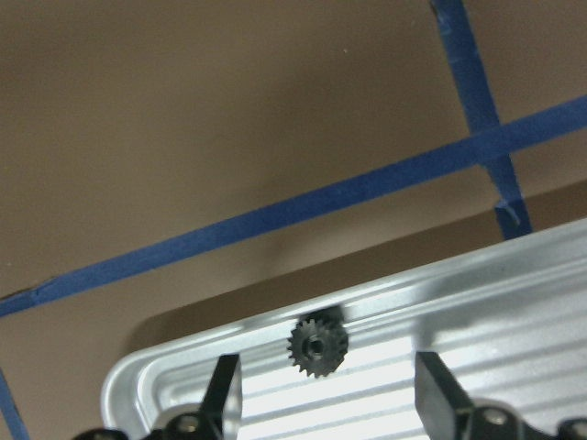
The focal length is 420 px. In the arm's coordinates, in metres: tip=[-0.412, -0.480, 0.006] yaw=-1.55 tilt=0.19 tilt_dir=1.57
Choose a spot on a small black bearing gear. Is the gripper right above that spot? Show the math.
Small black bearing gear: at (318, 341)
Going straight down, the gripper lands at: (327, 376)
Error right in the image ~ -0.003 m
Error up in the image ~ 0.014 m
Image right, in the arm's axes = (cos(yaw), sin(yaw)) = (cos(-1.55), sin(-1.55)) = (0.021, -1.000)
Image up, in the arm's axes = (-sin(yaw), cos(yaw)) = (1.000, 0.021)
Move = error right * image right + error up * image up = -0.003 * (0.021, -1.000) + 0.014 * (1.000, 0.021) = (0.014, 0.003) m
Target = tip + move = (-0.412, -0.480) + (0.014, 0.003) = (-0.398, -0.477) m
Distance to move = sqrt(0.014**2 + 0.003**2) = 0.014 m
Lined up (within 0.02 m)? 0.014 < 0.02, so yes
